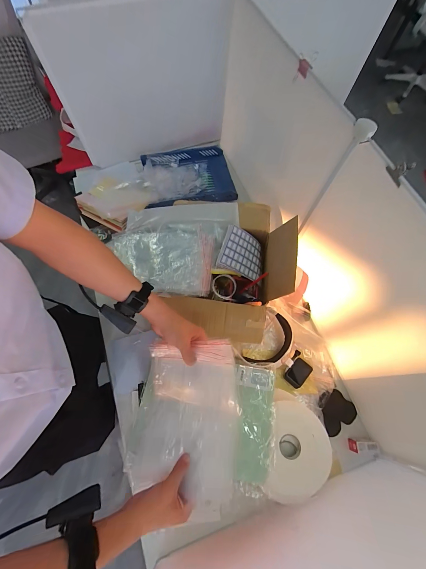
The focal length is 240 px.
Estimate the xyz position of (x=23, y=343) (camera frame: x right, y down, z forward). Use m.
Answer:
(-0.263, 0.082, 0.340)

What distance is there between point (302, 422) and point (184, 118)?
1.258m

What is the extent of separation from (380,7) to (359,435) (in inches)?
46.15

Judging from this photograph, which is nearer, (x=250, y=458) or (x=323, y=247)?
(x=250, y=458)

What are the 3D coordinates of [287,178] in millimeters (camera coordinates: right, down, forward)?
(210, -297, 684)

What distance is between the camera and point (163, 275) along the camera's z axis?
60.9 centimetres

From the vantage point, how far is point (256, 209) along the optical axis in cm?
70.7

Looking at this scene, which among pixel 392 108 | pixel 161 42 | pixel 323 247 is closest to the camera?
pixel 323 247

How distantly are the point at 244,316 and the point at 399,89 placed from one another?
8.271 feet

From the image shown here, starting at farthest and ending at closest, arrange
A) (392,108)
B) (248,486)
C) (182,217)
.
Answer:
(392,108)
(182,217)
(248,486)

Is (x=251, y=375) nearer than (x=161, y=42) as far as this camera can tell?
Yes

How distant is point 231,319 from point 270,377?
17.2 centimetres

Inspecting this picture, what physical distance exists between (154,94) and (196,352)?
110.2 cm

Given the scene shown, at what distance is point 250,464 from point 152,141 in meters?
1.410

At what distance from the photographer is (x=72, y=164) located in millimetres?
997

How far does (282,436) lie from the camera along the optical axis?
58.0 centimetres

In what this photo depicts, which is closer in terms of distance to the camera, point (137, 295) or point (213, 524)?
point (137, 295)

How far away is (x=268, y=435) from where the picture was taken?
0.553 m

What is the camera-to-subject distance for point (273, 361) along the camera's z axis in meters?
0.631

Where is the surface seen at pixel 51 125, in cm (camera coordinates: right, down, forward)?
(-99.9, -97.9, 150.9)

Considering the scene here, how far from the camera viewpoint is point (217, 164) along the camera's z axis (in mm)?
962

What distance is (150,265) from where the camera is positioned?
629 millimetres

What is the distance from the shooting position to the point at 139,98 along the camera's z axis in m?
1.062
